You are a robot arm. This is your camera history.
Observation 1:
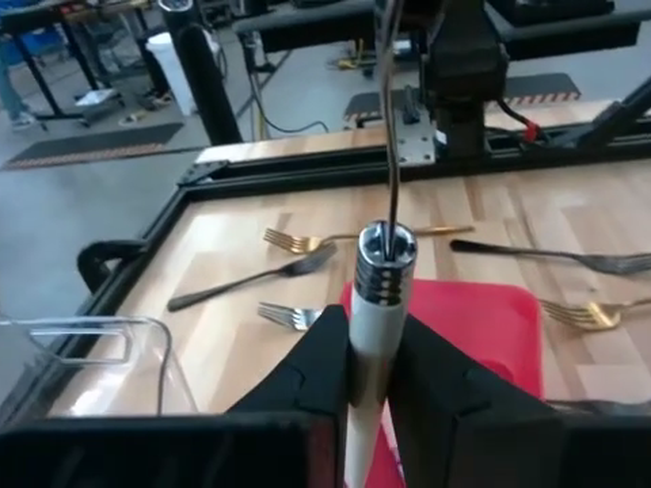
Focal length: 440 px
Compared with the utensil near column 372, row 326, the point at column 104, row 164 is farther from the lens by 309.1 cm.
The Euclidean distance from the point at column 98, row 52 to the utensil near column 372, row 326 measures 505.8 cm.
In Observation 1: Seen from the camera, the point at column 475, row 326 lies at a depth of 30.9 cm.
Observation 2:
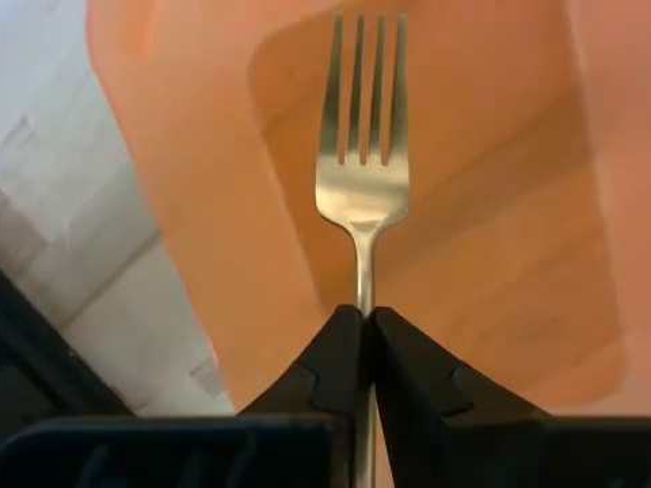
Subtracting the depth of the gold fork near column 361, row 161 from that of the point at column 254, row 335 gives 8.2 cm.
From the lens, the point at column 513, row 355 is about 17.0 cm away.
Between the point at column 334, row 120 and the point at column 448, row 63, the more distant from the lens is the point at column 448, row 63.
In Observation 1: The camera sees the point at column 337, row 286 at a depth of 41.4 cm.
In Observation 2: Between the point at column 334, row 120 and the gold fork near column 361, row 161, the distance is 1.3 cm.
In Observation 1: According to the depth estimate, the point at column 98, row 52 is 422.8 cm from the camera.
